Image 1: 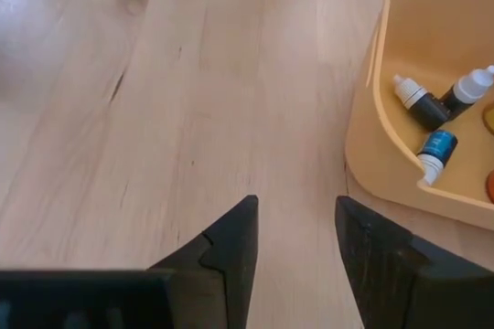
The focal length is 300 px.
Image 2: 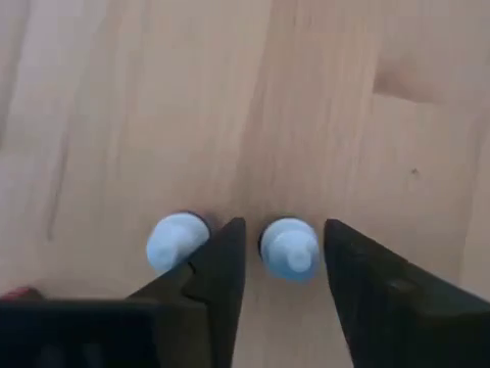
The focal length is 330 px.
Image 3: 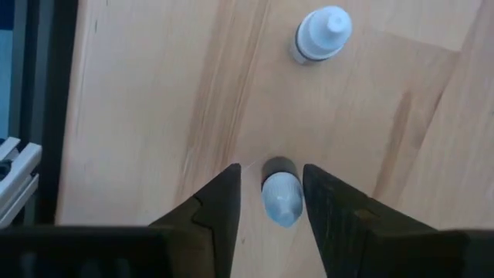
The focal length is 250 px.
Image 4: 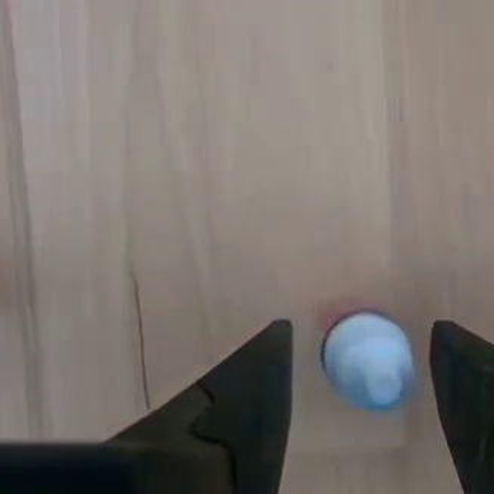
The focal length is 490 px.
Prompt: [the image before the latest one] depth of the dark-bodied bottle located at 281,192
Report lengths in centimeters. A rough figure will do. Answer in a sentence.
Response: Along the camera's viewing axis, the dark-bodied bottle located at 281,192 is 10 cm out.

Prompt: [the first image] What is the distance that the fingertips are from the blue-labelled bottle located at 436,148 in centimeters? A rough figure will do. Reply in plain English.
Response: Straight-line range from the fingertips to the blue-labelled bottle located at 436,148: 13 cm.

